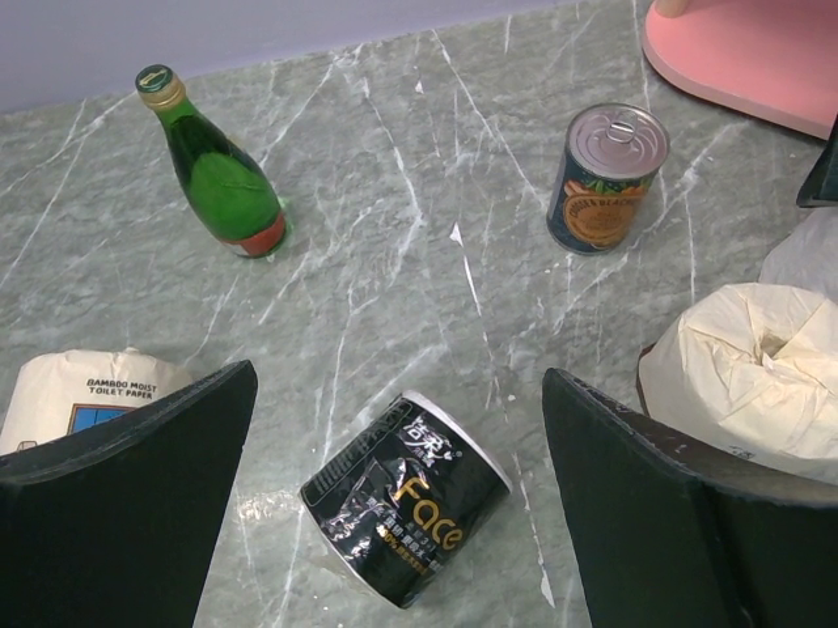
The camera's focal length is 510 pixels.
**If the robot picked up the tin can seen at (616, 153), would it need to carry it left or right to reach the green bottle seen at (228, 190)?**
left

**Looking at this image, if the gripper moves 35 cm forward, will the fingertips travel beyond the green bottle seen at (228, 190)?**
yes

